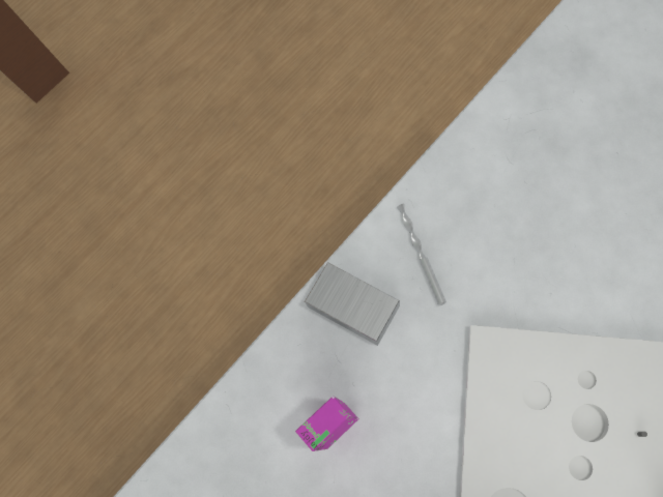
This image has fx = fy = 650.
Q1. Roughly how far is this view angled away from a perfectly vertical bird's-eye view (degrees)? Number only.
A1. 17

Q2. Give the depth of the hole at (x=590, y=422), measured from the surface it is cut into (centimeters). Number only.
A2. 1.1

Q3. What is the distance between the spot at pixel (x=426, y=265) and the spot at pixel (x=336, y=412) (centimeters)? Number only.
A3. 17.7

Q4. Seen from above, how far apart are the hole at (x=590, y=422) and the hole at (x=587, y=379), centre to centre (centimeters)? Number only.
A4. 3.5

